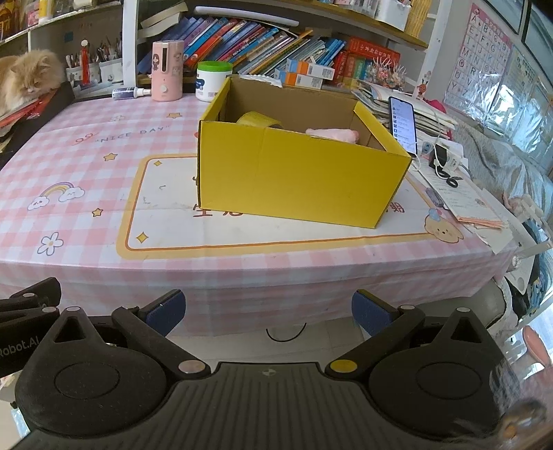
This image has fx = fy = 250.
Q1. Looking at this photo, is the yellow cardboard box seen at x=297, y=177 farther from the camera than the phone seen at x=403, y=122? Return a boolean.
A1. False

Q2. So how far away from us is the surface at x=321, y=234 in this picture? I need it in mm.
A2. Around 319 millimeters.

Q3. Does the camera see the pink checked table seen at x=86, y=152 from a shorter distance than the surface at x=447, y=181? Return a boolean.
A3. True

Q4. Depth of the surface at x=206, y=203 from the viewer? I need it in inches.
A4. Around 12.1 inches.

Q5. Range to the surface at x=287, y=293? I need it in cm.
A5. Around 30.2 centimeters.

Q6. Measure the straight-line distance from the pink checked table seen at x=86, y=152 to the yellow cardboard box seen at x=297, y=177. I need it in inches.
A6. Around 15.1 inches.

